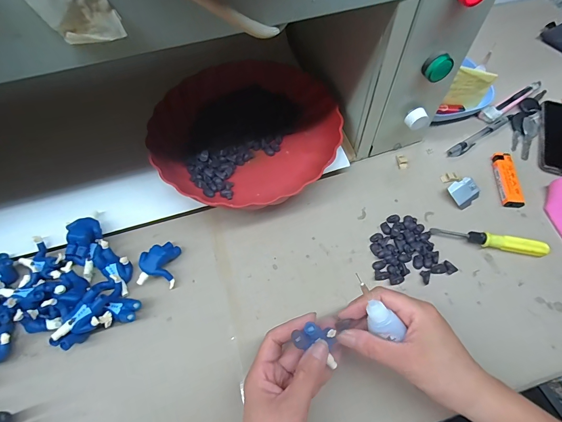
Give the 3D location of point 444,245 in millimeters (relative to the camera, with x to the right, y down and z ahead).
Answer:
(197, 42, 384)

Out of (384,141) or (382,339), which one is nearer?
(382,339)

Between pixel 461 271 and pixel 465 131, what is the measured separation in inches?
8.88

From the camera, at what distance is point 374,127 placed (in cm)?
40.5

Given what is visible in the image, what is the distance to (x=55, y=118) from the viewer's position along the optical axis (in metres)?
0.559

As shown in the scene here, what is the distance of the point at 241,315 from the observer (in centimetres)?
35.7

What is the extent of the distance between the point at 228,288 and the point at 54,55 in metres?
0.268

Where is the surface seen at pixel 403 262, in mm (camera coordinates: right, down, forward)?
(146, 60, 376)

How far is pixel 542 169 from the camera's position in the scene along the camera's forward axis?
17.39 inches

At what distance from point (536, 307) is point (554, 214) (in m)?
0.130

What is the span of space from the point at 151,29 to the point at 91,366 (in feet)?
1.079

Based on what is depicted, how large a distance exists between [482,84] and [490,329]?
334 millimetres

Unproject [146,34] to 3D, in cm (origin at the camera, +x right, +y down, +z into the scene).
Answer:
(-9.7, -12.7, 22.9)

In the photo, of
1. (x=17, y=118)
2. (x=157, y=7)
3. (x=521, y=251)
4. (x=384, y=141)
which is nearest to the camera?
(x=157, y=7)

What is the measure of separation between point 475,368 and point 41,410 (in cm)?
41.0

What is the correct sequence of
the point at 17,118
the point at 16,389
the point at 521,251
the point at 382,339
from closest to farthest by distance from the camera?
the point at 382,339
the point at 16,389
the point at 521,251
the point at 17,118

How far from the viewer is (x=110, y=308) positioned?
346 mm

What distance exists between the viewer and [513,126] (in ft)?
1.568

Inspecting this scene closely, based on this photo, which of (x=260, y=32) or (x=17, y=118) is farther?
(x=17, y=118)

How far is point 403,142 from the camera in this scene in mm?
460

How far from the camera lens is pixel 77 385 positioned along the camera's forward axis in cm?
32.5

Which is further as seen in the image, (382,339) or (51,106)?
(51,106)

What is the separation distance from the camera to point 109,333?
350mm
